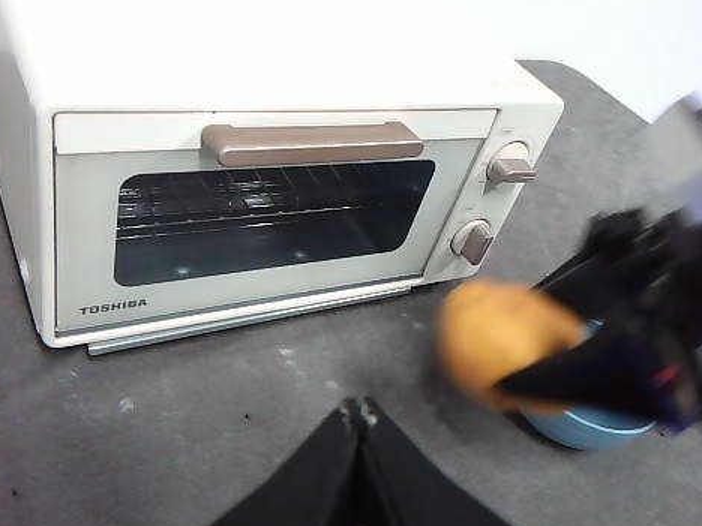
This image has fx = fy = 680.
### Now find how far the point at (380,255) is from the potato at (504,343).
Roughly 17.8 centimeters in a straight line.

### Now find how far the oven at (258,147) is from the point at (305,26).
Roughly 15.0 centimeters in a straight line.

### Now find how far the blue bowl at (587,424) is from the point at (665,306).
Roughly 16.5 centimeters in a straight line.

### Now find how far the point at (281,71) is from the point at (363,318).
Roughly 23.4 centimeters in a straight line.

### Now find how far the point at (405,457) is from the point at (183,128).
Roughly 30.2 centimeters in a straight line.

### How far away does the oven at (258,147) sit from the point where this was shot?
The camera is 36.8 centimeters from the oven at (258,147).

